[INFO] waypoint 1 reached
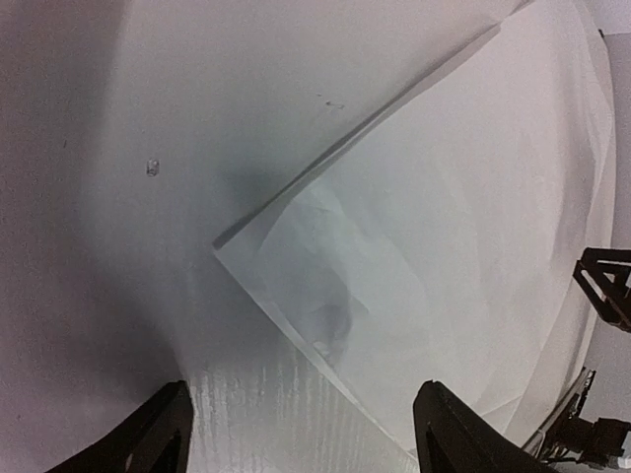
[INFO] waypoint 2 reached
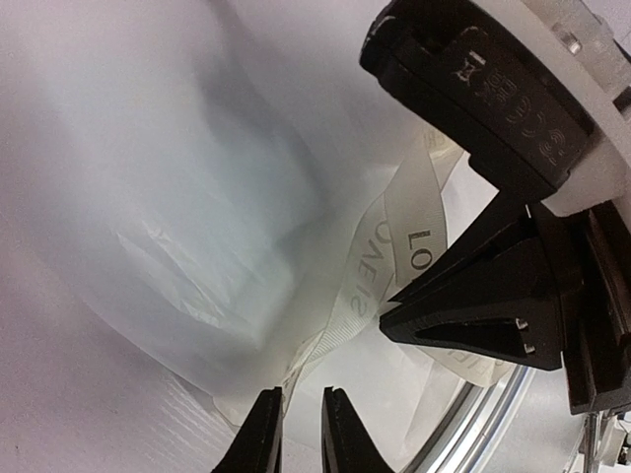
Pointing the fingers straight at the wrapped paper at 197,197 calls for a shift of 5.1 cm left and 3.7 cm up.
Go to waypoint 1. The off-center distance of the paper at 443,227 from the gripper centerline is 6.3 cm right.
